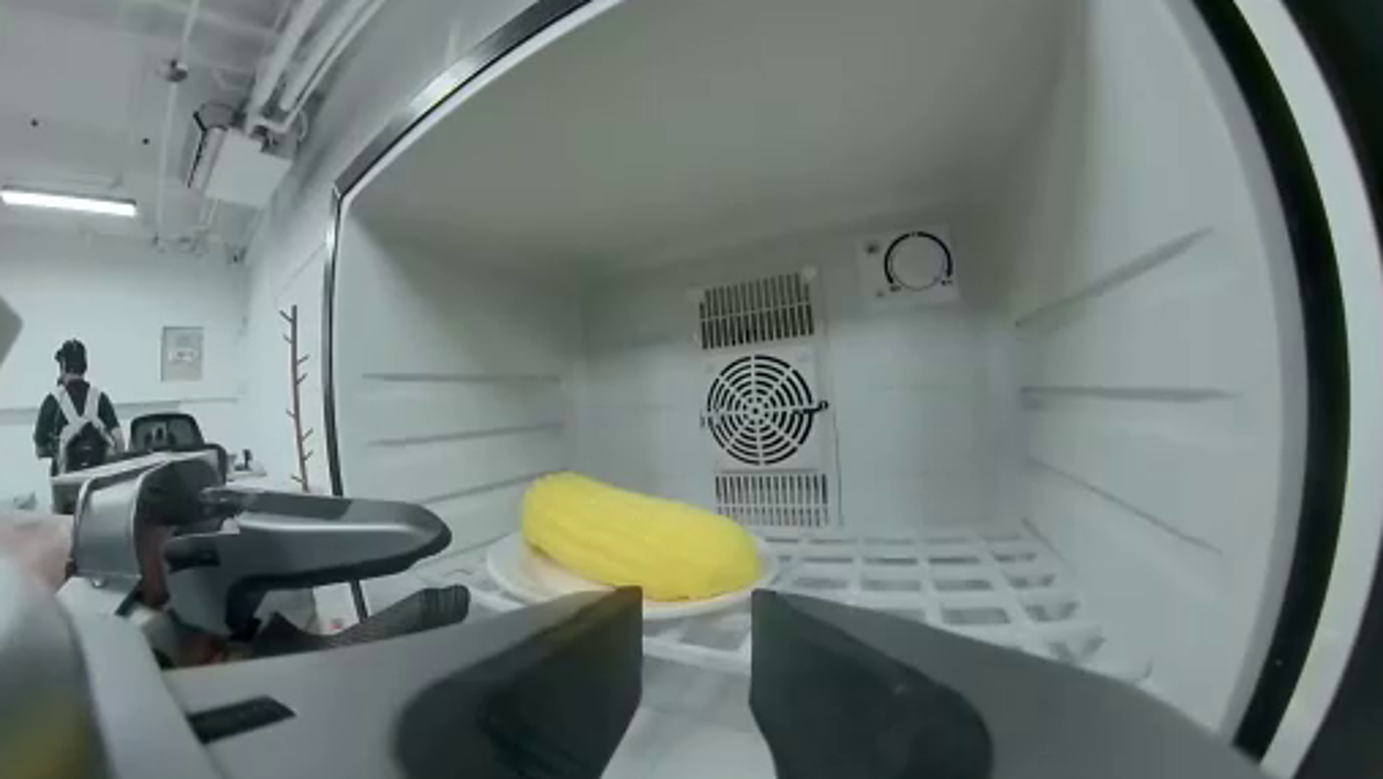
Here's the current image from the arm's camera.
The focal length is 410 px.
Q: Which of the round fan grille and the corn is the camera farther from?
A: The round fan grille
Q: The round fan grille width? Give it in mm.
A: Around 82 millimeters
